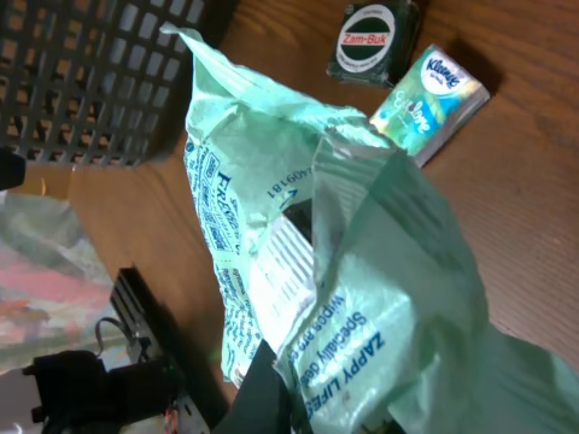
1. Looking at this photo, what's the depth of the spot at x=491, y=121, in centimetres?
~26.5 centimetres
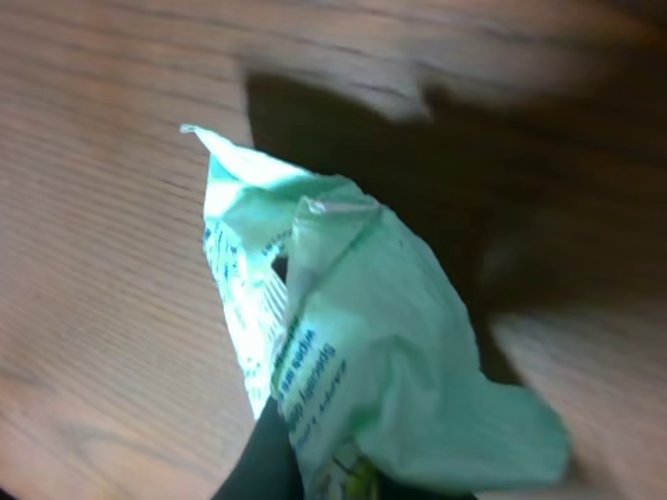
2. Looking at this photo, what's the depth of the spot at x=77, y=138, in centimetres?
~11.6 centimetres
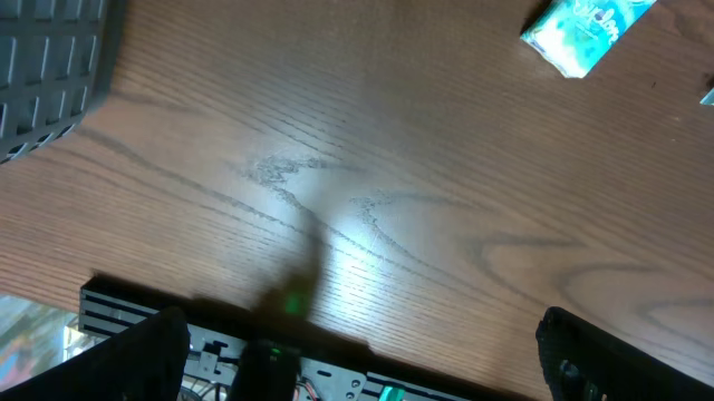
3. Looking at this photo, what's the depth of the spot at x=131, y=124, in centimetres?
~31.4 centimetres
